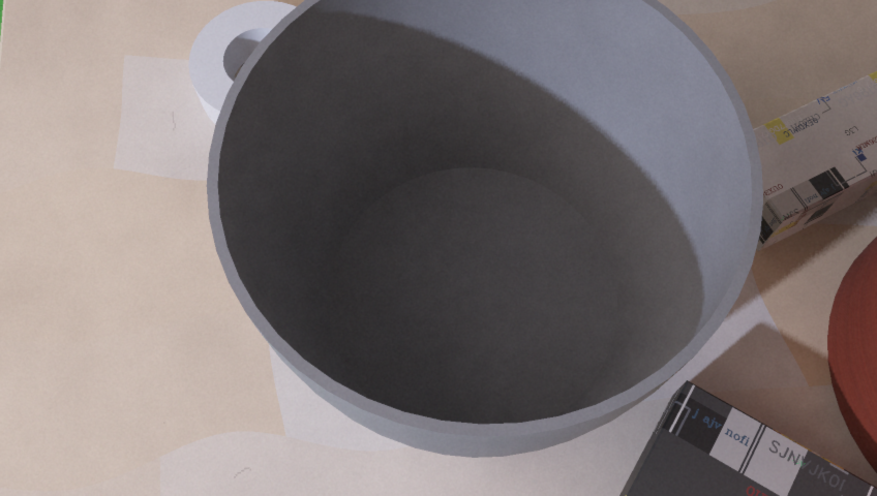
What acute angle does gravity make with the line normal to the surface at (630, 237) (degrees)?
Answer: 76 deg
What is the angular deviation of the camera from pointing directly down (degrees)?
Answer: 23 deg
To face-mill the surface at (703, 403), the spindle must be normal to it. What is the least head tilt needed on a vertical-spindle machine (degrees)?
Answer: 0 deg
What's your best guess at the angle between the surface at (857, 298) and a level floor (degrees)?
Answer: 89 deg
